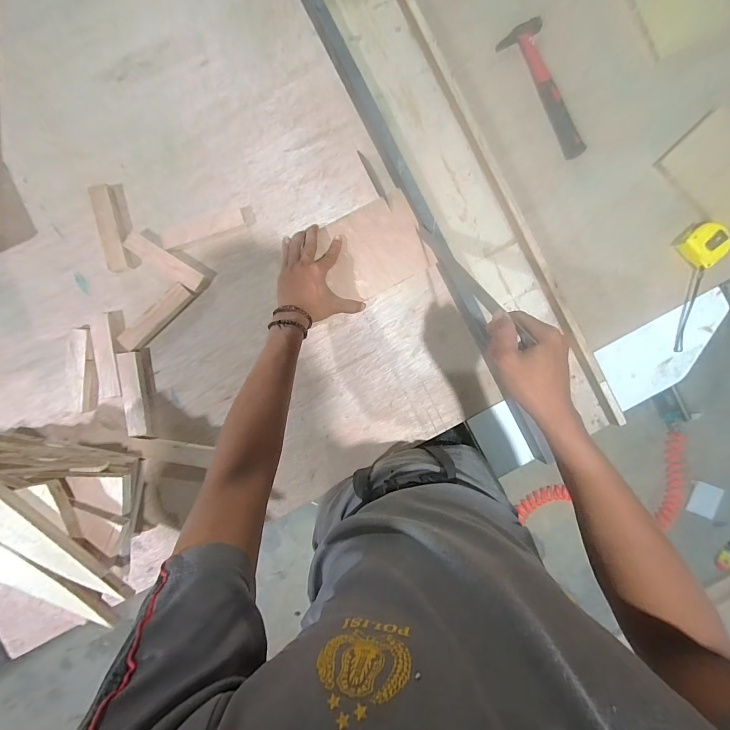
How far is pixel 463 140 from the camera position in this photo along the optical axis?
57.0cm

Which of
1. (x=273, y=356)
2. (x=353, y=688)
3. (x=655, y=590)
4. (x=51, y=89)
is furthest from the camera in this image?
(x=51, y=89)

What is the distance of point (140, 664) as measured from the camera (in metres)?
0.197

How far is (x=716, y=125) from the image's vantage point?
0.608 meters

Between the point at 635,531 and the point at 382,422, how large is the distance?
0.364 m

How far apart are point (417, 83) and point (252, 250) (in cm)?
40.6

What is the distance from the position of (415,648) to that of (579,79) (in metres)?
0.876

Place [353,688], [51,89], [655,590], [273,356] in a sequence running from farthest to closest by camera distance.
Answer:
1. [51,89]
2. [273,356]
3. [655,590]
4. [353,688]

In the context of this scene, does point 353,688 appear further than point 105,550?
No

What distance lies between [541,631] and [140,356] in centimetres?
64.7

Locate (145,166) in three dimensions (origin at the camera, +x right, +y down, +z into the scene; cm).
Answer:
(-38.3, -34.7, 57.8)

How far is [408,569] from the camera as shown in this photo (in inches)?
11.45

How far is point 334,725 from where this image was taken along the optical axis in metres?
0.169

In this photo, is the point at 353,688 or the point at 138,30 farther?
the point at 138,30

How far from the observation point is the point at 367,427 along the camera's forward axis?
23.33 inches

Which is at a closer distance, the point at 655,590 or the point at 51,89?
the point at 655,590

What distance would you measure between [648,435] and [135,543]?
198.0 centimetres

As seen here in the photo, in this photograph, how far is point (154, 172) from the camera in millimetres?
577

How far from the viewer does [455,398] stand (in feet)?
1.948

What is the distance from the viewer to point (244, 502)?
0.348 meters

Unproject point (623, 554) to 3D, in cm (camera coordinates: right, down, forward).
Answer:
(23.9, 17.5, 30.6)

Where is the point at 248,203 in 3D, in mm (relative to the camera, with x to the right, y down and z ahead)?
(-203, -281, 577)

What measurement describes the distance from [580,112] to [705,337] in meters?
0.470
